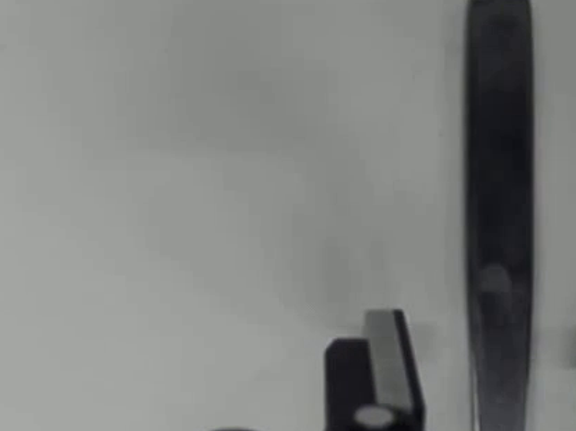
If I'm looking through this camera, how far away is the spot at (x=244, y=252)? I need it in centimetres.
16.9 centimeters.
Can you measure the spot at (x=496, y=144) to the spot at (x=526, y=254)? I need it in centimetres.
2.0 centimeters.
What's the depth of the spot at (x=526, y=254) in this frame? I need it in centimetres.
16.4 centimeters.
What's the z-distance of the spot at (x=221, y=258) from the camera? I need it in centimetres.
16.9 centimeters.
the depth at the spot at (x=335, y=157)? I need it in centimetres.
16.3 centimeters.
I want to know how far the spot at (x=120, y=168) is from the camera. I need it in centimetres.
16.5 centimeters.
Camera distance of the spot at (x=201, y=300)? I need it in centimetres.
17.2 centimeters.
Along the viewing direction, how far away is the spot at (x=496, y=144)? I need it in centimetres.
15.9 centimeters.
